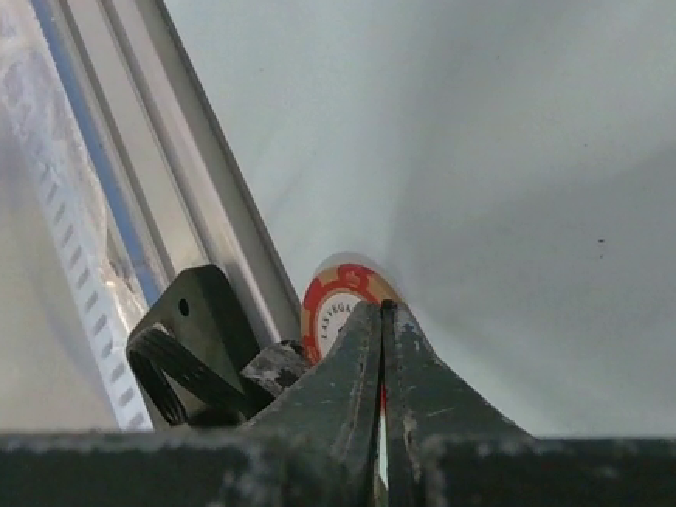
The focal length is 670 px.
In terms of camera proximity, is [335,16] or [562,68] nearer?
[562,68]

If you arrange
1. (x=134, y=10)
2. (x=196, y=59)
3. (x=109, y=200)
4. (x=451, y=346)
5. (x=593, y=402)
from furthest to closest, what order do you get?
(x=109, y=200), (x=134, y=10), (x=196, y=59), (x=451, y=346), (x=593, y=402)

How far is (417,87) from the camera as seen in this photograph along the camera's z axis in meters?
0.144

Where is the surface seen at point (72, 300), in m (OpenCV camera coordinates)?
(-0.120, 0.021, 0.310)

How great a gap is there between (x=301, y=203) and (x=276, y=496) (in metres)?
0.150

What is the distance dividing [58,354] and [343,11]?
0.825 ft

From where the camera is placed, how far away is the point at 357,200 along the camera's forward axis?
16.4cm

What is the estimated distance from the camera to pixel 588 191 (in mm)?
118

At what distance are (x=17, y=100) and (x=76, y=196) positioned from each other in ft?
0.228

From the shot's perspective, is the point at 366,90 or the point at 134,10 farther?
the point at 134,10

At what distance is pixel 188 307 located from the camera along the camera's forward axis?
0.220 m

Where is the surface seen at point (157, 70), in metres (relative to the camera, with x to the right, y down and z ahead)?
(-0.060, -0.062, 0.227)

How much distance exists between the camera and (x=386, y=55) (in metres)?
0.149

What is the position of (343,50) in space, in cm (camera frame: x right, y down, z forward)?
(0.2, -4.9, 15.9)

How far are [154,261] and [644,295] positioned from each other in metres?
0.181

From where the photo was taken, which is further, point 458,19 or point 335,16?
point 335,16

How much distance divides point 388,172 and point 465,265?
1.15 inches

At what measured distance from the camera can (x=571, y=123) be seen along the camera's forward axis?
11.8 cm

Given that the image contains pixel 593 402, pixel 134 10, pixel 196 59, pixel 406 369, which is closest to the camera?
pixel 406 369

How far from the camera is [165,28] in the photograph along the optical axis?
0.229m

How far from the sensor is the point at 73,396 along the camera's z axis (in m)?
0.333

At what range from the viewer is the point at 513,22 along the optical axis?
0.123 meters

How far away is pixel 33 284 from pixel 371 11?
26.6 cm
